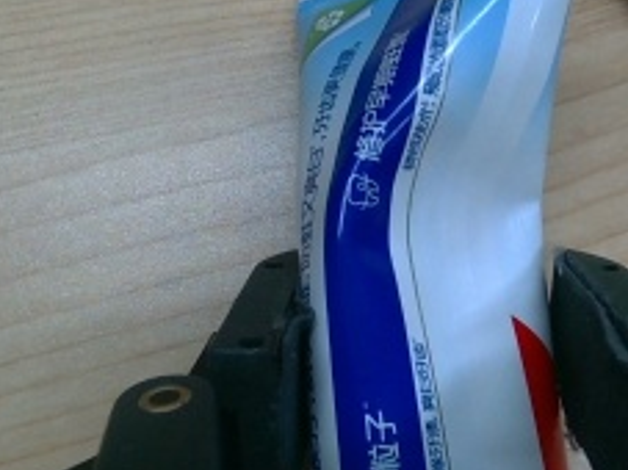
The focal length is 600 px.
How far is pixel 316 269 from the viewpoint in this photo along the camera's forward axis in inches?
3.06

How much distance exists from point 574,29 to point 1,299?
0.127 m

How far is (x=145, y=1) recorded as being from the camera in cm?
13.0

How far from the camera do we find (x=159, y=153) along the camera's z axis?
121 millimetres

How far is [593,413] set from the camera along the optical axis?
2.95 inches

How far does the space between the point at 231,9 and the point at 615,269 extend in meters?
0.092

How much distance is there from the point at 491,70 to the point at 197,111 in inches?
2.56

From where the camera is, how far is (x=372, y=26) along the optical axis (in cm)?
8.8

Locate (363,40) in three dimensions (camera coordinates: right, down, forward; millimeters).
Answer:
(7, -28, 87)

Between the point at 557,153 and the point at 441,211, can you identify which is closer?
the point at 441,211

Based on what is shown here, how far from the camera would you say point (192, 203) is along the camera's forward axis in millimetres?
118

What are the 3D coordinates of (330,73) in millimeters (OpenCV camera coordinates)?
(3, -23, 88)

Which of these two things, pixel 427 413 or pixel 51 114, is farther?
pixel 51 114

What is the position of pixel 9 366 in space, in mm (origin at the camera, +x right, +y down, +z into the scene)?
(-54, 23, 111)

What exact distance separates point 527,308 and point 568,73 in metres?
0.071

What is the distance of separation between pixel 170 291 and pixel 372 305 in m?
0.047

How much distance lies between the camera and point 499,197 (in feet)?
0.253

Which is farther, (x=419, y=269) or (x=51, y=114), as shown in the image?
(x=51, y=114)

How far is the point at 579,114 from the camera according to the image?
0.122 m

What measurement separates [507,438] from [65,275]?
0.083 meters

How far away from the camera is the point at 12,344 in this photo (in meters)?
0.112
